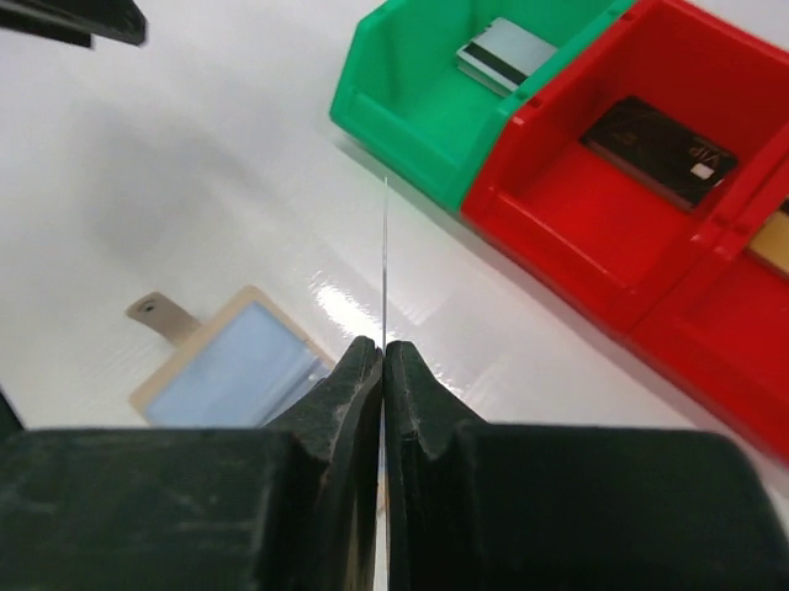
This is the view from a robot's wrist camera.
The longest side of the dark card @ (674,160) is approximately 86 mm.
